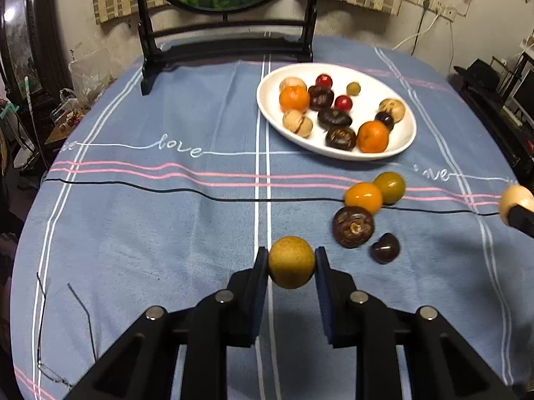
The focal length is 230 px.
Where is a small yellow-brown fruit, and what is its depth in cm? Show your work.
Location: (297, 122)
Endpoints: (283, 115), (311, 129)
Size in the image = √((311 - 283)² + (129 - 115)²) = 31 px
Physical size ≈ 4.1 cm
Distance from the camera = focal length × physical size / size in the image = 230 × 4.1 / 31 = 30.4 cm
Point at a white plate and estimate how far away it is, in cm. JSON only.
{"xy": [375, 92], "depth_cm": 38.6}
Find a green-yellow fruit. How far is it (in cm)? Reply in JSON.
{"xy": [291, 254], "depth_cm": 11.0}
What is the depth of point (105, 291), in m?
0.168
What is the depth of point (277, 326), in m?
0.181
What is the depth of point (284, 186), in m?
0.269
